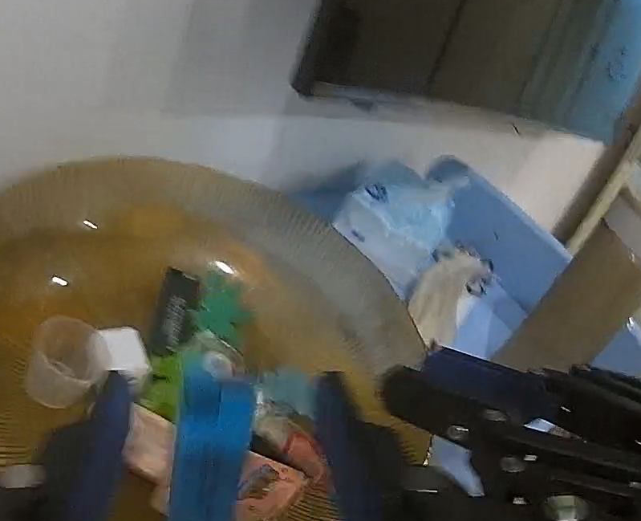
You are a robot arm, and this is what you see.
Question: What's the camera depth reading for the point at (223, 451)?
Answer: 136 millimeters.

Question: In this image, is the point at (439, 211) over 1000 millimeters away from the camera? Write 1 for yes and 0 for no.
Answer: 0

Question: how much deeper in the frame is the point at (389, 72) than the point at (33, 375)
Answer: 90 millimeters.

